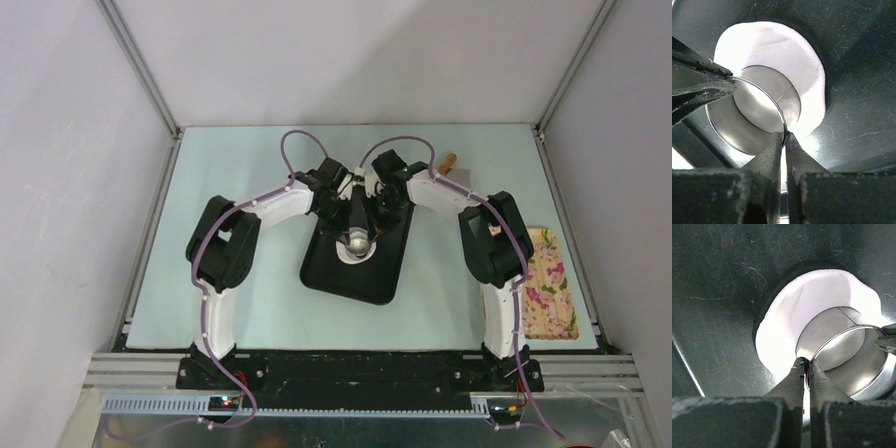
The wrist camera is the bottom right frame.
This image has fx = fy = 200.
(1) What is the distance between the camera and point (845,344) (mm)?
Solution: approximately 165 mm
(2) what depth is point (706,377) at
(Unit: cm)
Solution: approximately 16 cm
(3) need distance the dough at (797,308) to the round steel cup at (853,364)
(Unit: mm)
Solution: approximately 73 mm
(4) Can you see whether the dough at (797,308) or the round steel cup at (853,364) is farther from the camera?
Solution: the round steel cup
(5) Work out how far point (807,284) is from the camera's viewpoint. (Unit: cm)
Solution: approximately 13 cm
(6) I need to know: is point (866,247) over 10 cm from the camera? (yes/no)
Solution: yes
